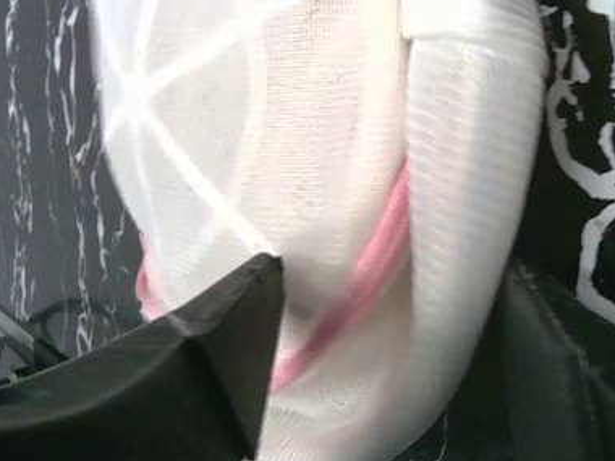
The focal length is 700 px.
Q: Which is farther out, the spot at pixel (28, 275) or the spot at pixel (356, 84)?
[A] the spot at pixel (356, 84) [B] the spot at pixel (28, 275)
A: B
Q: Tell me if the spot at pixel (284, 427) is nearer to the camera than 8 cm.
[A] Yes [B] No
A: B
Q: How far is the spot at pixel (314, 173) from me, looking through this camera?
[A] 52.8 cm [B] 15.4 cm [C] 97.7 cm [D] 28.6 cm
A: B
Q: depth from camera for the spot at pixel (575, 397)
[A] 7.3 cm [B] 14.1 cm [C] 52.7 cm [D] 27.3 cm
A: A
Q: Taking the spot at pixel (206, 363) as the closer one, how much farther is the spot at pixel (544, 8)?
[A] 3.5 cm [B] 7.2 cm [C] 5.0 cm
A: C
Q: need distance the spot at pixel (544, 8) to the spot at pixel (206, 363)
[A] 6.5 cm [B] 2.4 cm [C] 3.9 cm [D] 10.5 cm
A: D
Q: Estimate the distance that separates the spot at pixel (314, 173) and the spot at pixel (28, 275).
[A] 90.0 cm [B] 9.2 cm [C] 19.7 cm [D] 42.1 cm
A: D
